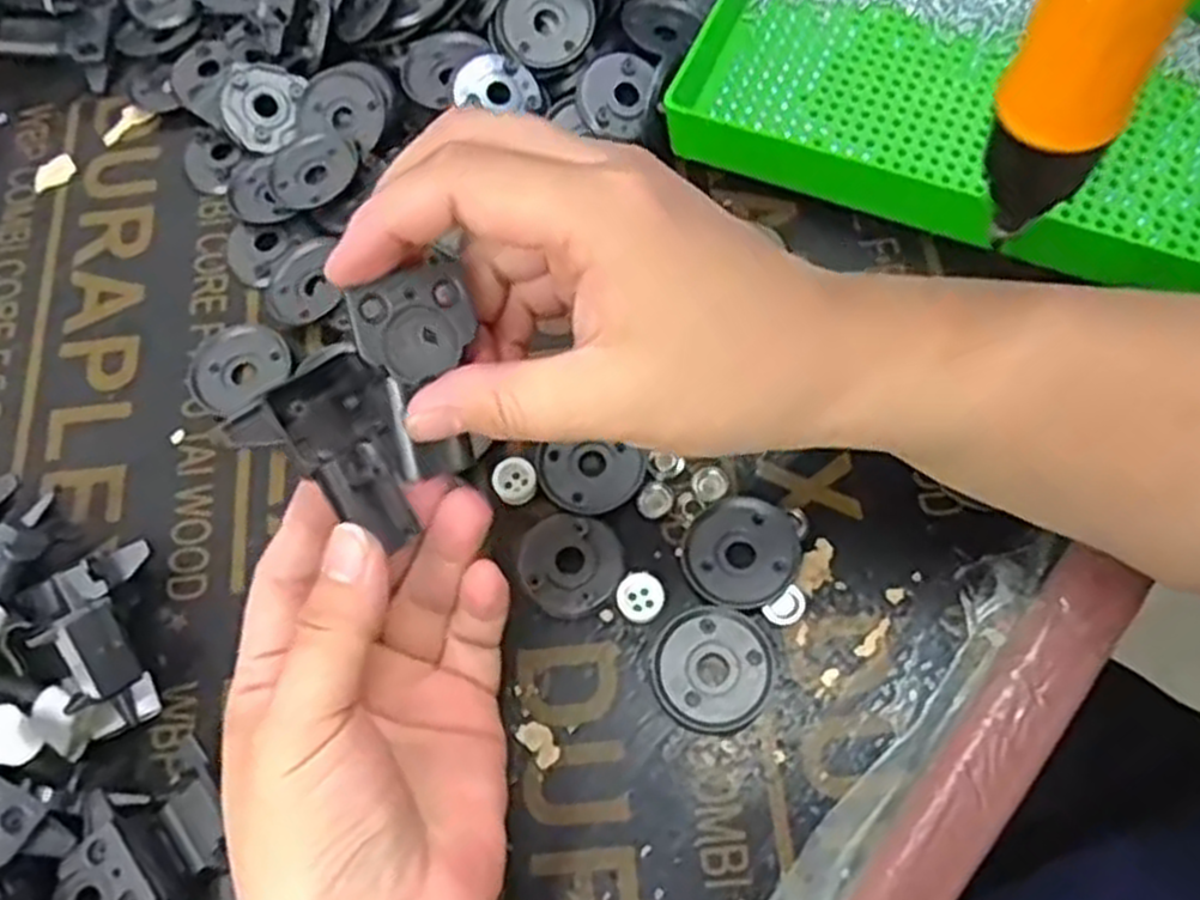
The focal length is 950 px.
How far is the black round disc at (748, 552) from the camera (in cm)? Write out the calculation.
Opposite edges: (681, 556), (802, 556)
Real size ~ 4.5 cm
Size in the image = 802 - 681 = 121 px
Depth = focal length * real size / size in the image = 950 * 4.5 / 121 = 35.3 cm
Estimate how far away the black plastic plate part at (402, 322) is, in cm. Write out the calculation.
Opposite edges: (356, 349), (472, 303)
Real size ~ 3.4 cm
Size in the image = sqrt((472 - 356)**2 + (349 - 303)**2) = 125 px
Depth = focal length * real size / size in the image = 950 * 3.4 / 125 = 25.8 cm
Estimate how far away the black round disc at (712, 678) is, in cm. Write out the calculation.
Opposite edges: (712, 607), (712, 734)
Real size ~ 4.6 cm
Size in the image = 734 - 607 = 127 px
Depth = focal length * real size / size in the image = 950 * 4.6 / 127 = 34.4 cm
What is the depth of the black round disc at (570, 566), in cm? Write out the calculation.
Opposite edges: (516, 566), (625, 566)
Real size ~ 4.2 cm
Size in the image = 625 - 516 = 109 px
Depth = focal length * real size / size in the image = 950 * 4.2 / 109 = 36.6 cm
